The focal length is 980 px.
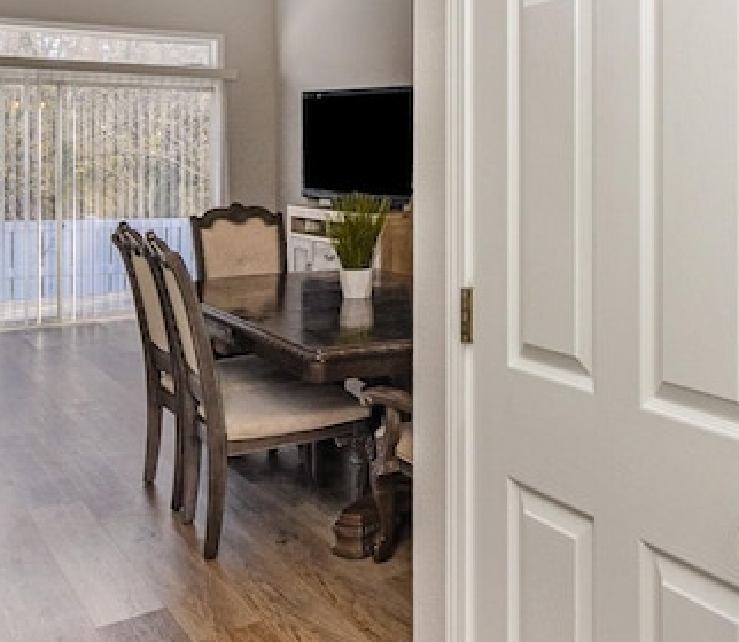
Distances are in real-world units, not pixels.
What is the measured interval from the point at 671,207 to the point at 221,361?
10.4 feet

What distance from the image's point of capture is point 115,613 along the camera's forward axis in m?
2.92

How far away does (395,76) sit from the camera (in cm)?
746

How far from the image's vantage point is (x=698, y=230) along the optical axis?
41.8 inches

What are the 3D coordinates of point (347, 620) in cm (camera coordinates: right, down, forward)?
(-6, 86, 282)

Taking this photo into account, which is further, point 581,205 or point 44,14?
point 44,14

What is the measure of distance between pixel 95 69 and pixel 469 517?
7.45m

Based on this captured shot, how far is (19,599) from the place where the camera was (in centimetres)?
304

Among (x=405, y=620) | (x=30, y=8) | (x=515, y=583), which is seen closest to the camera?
(x=515, y=583)

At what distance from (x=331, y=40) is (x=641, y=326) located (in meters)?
7.49

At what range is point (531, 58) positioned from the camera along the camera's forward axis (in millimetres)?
1319

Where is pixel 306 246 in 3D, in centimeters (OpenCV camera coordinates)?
(-48, -59, 781)

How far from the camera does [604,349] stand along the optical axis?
47.6 inches

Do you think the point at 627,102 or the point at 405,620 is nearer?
the point at 627,102

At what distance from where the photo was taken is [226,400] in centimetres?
348

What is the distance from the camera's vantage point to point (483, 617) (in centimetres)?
149

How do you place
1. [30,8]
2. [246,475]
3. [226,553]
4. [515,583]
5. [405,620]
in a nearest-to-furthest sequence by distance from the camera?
1. [515,583]
2. [405,620]
3. [226,553]
4. [246,475]
5. [30,8]

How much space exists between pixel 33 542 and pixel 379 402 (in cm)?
133

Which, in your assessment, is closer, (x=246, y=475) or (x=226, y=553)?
(x=226, y=553)

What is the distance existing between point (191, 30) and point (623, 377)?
26.6ft

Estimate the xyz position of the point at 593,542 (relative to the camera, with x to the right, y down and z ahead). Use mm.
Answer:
(294, 291, 1259)

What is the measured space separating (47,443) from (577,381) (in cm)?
396

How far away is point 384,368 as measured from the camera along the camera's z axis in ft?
10.3
